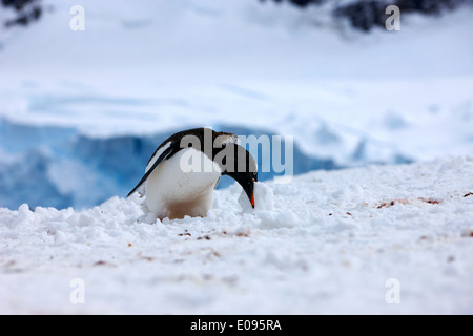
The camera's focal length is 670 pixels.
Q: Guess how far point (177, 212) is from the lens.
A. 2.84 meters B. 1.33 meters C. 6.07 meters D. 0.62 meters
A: A
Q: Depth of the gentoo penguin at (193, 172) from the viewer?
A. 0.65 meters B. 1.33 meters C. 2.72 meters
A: C
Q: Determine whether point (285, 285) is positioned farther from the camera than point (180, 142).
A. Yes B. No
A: B
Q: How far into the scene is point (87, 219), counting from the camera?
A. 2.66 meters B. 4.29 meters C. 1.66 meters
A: A
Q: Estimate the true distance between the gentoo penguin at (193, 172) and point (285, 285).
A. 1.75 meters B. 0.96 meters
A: B
